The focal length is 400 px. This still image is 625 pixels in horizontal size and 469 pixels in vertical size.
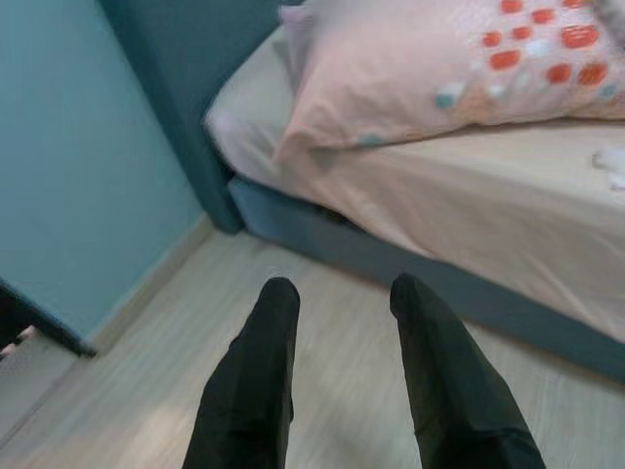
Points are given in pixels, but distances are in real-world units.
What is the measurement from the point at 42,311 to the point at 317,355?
535 millimetres

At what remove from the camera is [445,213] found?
0.548 m

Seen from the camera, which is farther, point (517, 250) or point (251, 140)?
point (251, 140)

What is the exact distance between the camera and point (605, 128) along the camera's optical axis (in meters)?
0.514

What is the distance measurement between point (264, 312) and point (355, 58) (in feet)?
1.493

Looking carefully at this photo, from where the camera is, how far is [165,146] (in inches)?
32.84

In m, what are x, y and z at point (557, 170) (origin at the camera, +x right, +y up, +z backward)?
(0.290, 0.078, -0.486)

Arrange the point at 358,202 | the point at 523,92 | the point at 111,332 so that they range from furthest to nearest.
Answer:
1. the point at 111,332
2. the point at 358,202
3. the point at 523,92

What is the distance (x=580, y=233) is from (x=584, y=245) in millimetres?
18

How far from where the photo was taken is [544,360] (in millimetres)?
763

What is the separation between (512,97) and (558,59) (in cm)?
5.9

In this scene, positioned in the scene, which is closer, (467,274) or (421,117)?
(421,117)

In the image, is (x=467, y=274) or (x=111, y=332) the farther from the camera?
(x=111, y=332)

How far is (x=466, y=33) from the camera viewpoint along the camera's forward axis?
0.455 meters

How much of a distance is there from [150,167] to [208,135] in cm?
14.9

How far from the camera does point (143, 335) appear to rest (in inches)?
35.41

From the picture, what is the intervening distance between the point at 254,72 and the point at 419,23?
0.362 metres

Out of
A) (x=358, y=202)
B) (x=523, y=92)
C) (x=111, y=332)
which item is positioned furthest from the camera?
(x=111, y=332)

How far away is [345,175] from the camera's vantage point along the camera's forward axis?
591 millimetres

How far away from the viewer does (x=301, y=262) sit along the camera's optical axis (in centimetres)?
97.5

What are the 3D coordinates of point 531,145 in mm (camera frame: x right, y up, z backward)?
(273, 114, -511)

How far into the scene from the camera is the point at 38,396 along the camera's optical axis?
840 mm

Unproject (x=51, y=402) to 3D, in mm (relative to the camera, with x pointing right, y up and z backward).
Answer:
(-561, -351, -831)
